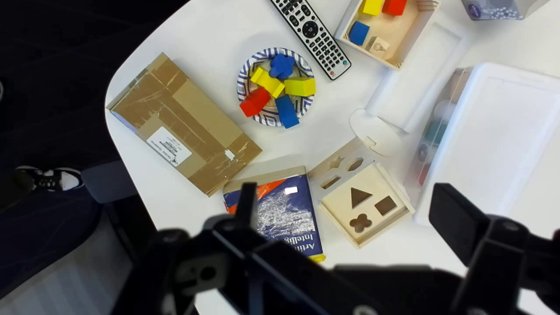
- length the taped cardboard box please
I need it in m.
= 0.257
- Give the depth of the blue-and-white patterned bowl relative to the camera. I need it in m.
= 0.647
- Where along the depth axis is the blue Artificial Intelligence book, counting from the camera? I need it in m.
= 0.730
